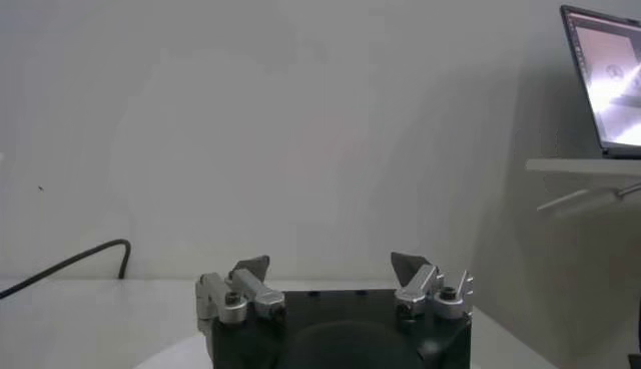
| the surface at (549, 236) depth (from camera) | 24.2in |
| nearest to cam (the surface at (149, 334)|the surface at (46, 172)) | the surface at (149, 334) |
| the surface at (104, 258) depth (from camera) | 19.2in |
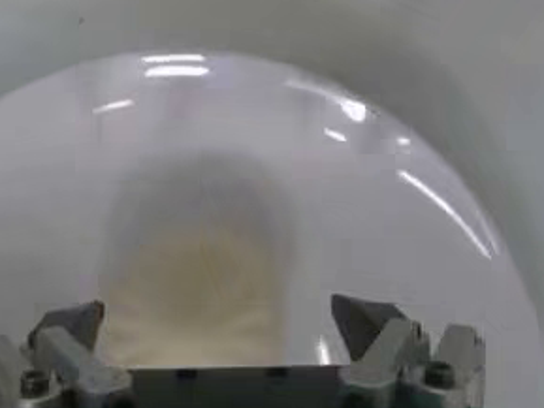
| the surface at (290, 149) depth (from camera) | 11.5in |
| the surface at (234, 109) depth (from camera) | 11.2in |
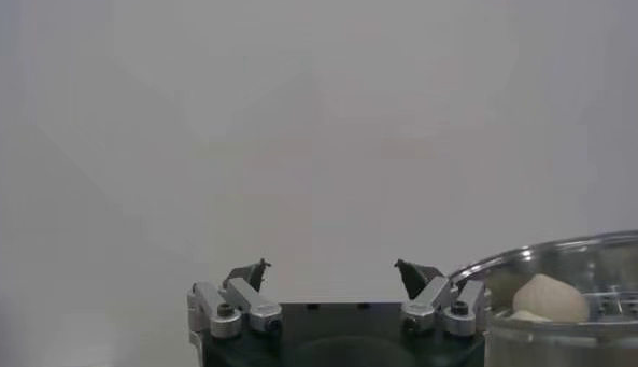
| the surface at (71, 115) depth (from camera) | 27.4in |
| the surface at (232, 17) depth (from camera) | 27.7in |
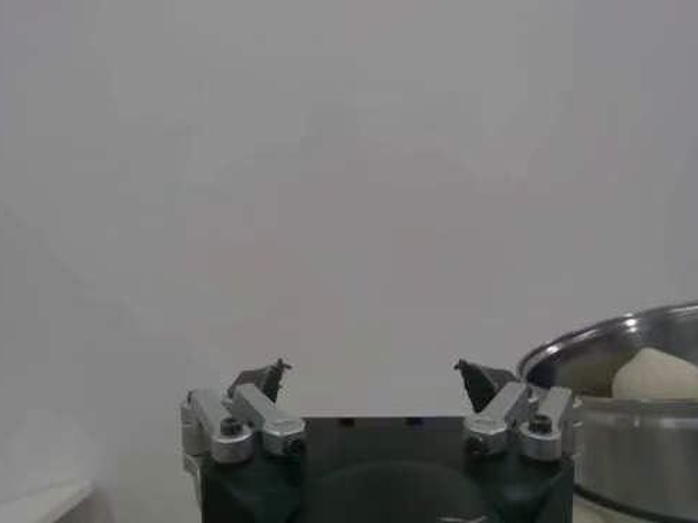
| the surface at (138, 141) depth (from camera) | 27.4in |
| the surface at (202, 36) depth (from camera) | 27.5in |
